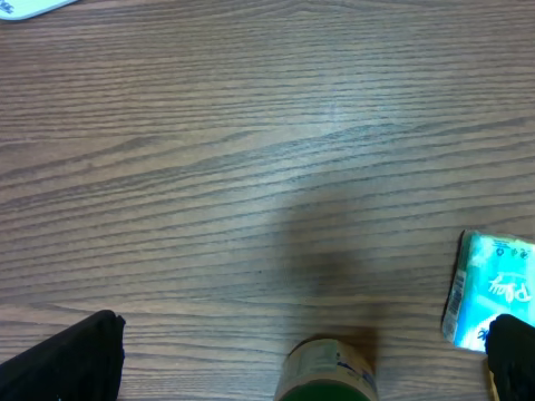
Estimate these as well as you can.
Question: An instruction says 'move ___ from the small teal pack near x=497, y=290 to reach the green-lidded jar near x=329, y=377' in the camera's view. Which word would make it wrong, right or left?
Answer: Right

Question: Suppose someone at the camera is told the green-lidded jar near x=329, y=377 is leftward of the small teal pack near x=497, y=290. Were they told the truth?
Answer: Yes

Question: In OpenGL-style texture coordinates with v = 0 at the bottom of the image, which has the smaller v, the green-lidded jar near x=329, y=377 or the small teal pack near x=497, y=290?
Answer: The green-lidded jar

